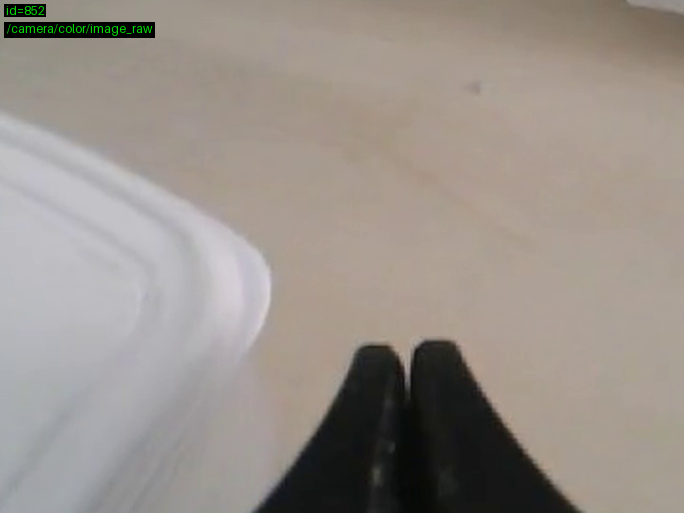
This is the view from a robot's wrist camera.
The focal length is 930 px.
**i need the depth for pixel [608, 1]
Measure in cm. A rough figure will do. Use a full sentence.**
The estimated depth of pixel [608, 1] from the camera is 27cm.

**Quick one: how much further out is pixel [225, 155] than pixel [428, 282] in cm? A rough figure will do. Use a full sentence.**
The depth offset of pixel [225, 155] relative to pixel [428, 282] is 4cm.

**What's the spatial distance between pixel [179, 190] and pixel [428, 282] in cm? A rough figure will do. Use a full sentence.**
From pixel [179, 190] to pixel [428, 282] it is 7cm.

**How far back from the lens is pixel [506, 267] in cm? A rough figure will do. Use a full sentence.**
The camera depth at pixel [506, 267] is 22cm.

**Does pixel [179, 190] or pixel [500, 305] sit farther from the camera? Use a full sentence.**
Of pixel [179, 190] and pixel [500, 305], the more distant from the viewpoint is pixel [179, 190].

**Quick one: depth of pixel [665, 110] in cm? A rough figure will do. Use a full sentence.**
Looking through the camera, pixel [665, 110] is about 24cm away.

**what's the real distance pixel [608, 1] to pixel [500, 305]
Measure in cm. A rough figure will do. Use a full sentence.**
Measured in 3D, the distance from pixel [608, 1] to pixel [500, 305] is 11cm.

